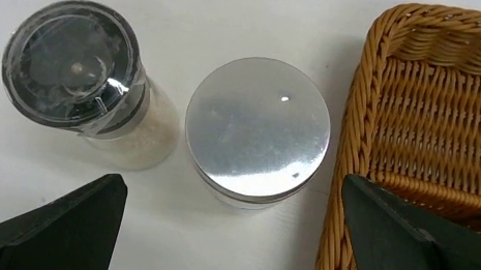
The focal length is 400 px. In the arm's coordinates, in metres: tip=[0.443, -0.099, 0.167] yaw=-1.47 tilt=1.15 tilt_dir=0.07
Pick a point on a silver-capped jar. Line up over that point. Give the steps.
Silver-capped jar: at (258, 122)
Spot straight below the gripper: (231, 186)
Offset right in the image ≈ 0.010 m
Offset up in the image ≈ 0.024 m
Image right, in the arm's axes = (cos(yaw), sin(yaw)) = (cos(-1.47), sin(-1.47)) = (0.101, -0.995)
Image up, in the arm's axes = (-sin(yaw), cos(yaw)) = (0.995, 0.101)
Move = offset right · image right + offset up · image up = 0.010 · (0.101, -0.995) + 0.024 · (0.995, 0.101) = (0.025, -0.008) m
Goal = tip + move = (0.443, -0.099) + (0.025, -0.008) = (0.468, -0.107) m
Length of the move = √(0.025² + (-0.008)²) = 0.026 m
Lined up before moving (within 0.02 m)? 0.026 ≥ 0.02, so no
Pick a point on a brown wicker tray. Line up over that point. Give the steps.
Brown wicker tray: at (462, 120)
Spot straight below the gripper: (231, 186)
Offset right in the image ≈ 0.179 m
Offset up in the image ≈ 0.070 m
Image right, in the arm's axes = (cos(yaw), sin(yaw)) = (cos(-1.47), sin(-1.47)) = (0.101, -0.995)
Image up, in the arm's axes = (-sin(yaw), cos(yaw)) = (0.995, 0.101)
Move = offset right · image right + offset up · image up = 0.179 · (0.101, -0.995) + 0.070 · (0.995, 0.101) = (0.088, -0.171) m
Goal = tip + move = (0.443, -0.099) + (0.088, -0.171) = (0.531, -0.270) m
Length of the move = √(0.088² + (-0.171)²) = 0.192 m
Lined up before moving (within 0.02 m)? 0.192 ≥ 0.02, so no
